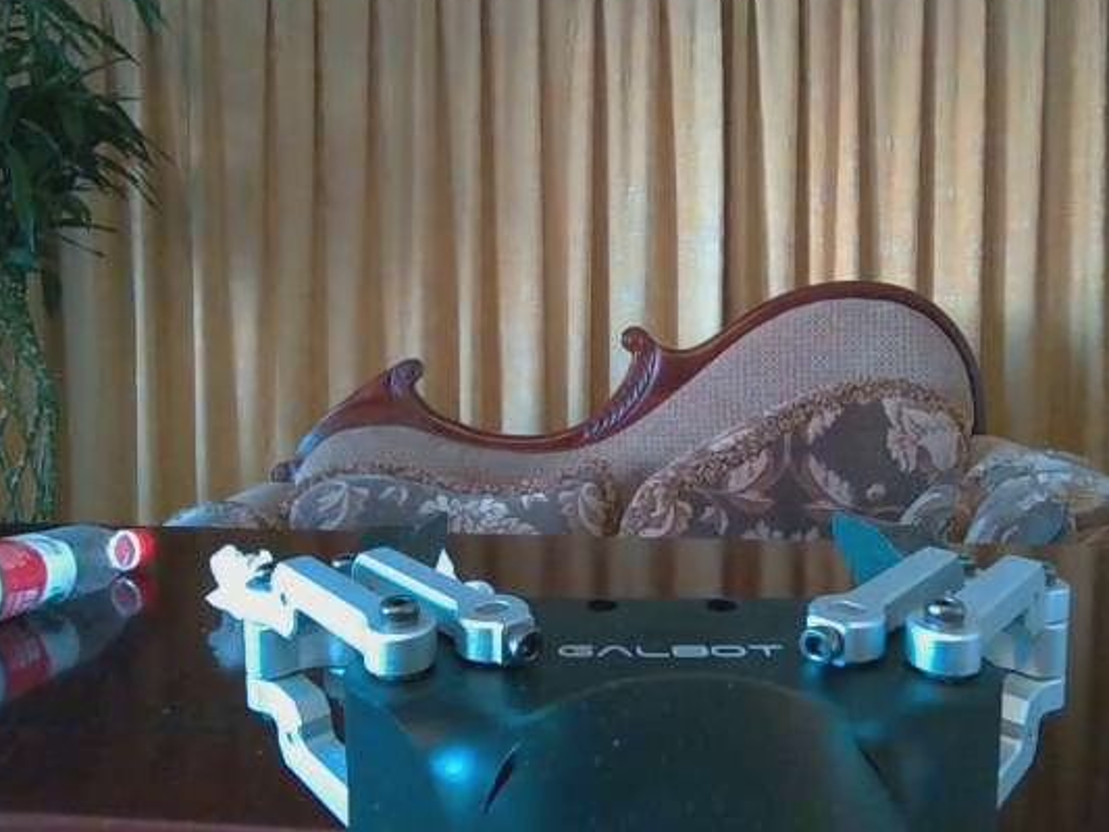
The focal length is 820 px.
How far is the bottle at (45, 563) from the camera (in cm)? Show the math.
Real size ≈ 5.2 cm
Edge pixels: (40, 532), (53, 602)
Apparent size = √((53 − 40)² + (602 − 532)²) = 71 px
Depth = focal length × real size / apparent size = 820 × 5.2 / 71 = 60.1 cm
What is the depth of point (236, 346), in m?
2.611
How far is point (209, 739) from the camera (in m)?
0.430
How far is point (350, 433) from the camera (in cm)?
198.9
